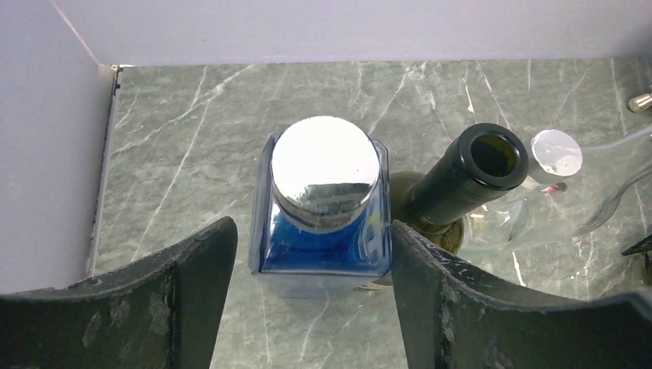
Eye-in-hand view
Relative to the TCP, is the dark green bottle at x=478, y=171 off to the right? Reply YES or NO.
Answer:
YES
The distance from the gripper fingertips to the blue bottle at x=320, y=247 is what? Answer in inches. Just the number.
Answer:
1.0
